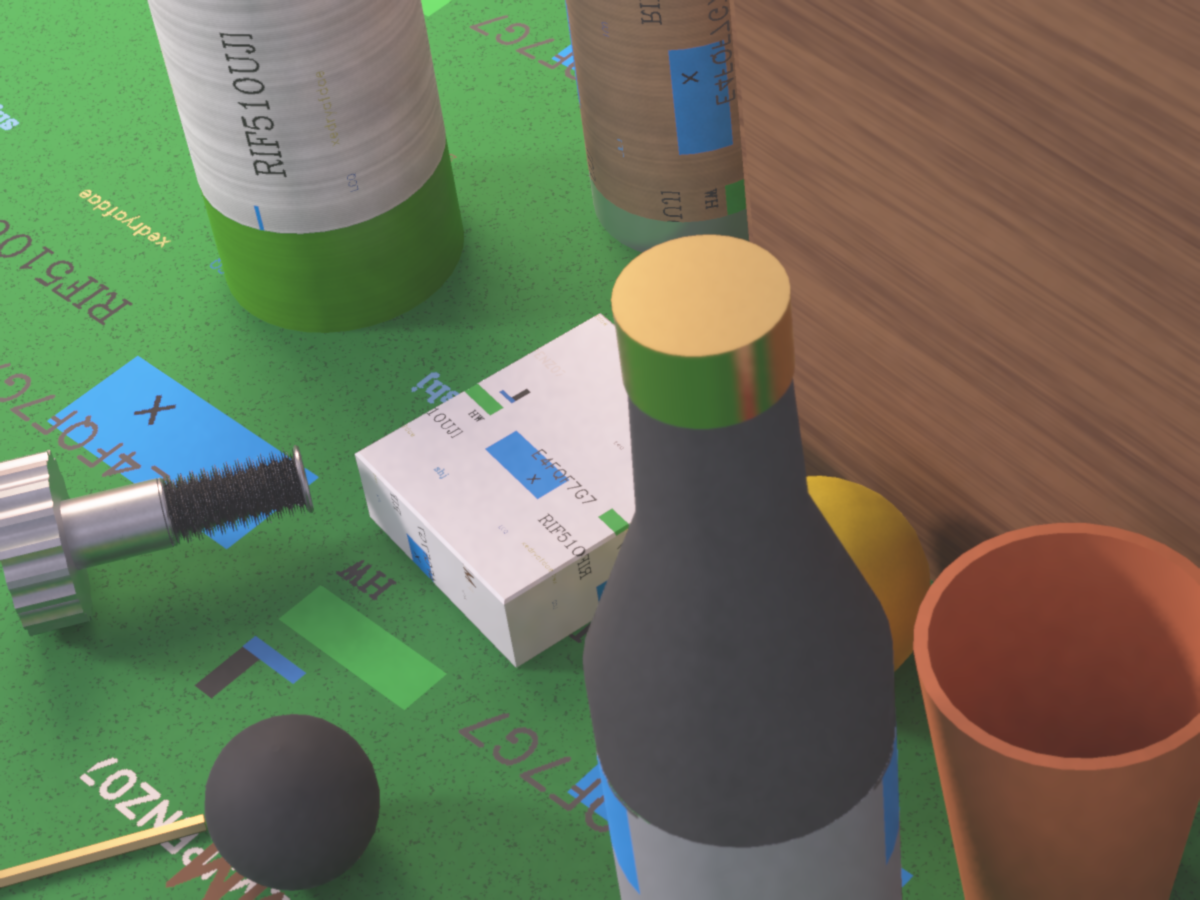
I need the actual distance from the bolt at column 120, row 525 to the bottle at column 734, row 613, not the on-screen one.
27.5cm

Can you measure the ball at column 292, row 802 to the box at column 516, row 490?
11.9cm

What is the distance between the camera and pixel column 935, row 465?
65.3cm

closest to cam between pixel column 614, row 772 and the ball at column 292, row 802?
Pixel column 614, row 772

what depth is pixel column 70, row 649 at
70.1cm

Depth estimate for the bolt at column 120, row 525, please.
69.0cm

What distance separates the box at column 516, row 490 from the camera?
68.8cm

